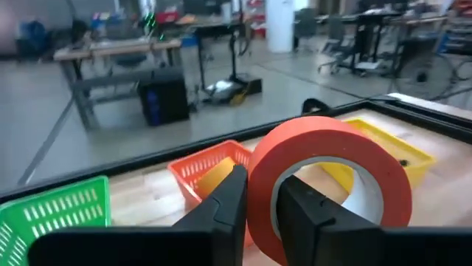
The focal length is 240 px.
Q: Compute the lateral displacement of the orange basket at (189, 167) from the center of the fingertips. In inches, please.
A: 3.3 to the left
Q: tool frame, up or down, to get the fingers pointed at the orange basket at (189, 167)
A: down
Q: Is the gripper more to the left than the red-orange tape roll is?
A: yes
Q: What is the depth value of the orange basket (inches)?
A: 13.9
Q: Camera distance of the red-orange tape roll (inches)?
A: 3.4
